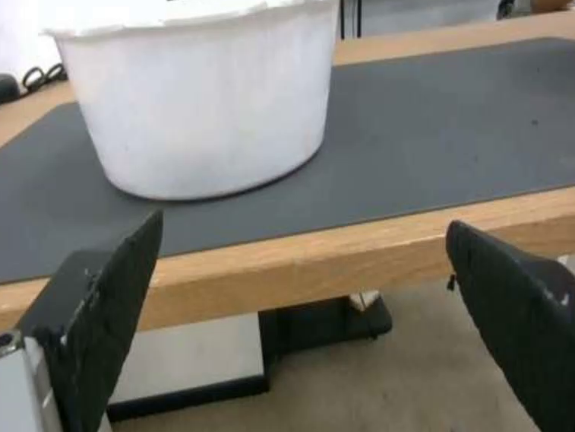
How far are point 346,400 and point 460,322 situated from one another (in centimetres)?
49.5

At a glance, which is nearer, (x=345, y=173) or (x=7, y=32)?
(x=345, y=173)

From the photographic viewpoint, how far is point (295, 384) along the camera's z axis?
114.5cm

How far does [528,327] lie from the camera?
0.089m

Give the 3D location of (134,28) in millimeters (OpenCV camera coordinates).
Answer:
(-87, -80, 208)

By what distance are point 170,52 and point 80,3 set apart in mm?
682

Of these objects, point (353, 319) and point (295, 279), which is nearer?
point (295, 279)

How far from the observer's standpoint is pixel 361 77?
529 mm

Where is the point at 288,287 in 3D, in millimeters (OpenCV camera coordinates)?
(0, 32, 222)

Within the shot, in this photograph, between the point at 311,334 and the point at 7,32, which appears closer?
the point at 7,32

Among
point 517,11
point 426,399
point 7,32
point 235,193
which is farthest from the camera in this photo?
point 517,11

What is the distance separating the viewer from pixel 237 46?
230mm

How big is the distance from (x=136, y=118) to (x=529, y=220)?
0.850 feet

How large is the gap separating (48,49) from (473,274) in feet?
2.931

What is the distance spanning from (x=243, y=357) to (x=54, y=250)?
0.924 m

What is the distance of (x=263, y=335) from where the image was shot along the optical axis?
45.65 inches

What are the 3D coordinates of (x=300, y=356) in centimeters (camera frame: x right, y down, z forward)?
(4.3, 35.3, 122.9)

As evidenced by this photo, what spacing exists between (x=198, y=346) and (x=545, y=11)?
1914mm

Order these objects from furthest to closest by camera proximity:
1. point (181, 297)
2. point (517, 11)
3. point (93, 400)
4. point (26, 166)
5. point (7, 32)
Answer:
point (517, 11) → point (7, 32) → point (26, 166) → point (181, 297) → point (93, 400)

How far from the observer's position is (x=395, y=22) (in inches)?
121.87

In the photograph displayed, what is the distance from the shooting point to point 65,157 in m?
0.363

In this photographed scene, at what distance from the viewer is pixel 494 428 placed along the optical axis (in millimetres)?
998

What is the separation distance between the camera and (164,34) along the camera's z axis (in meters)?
0.214
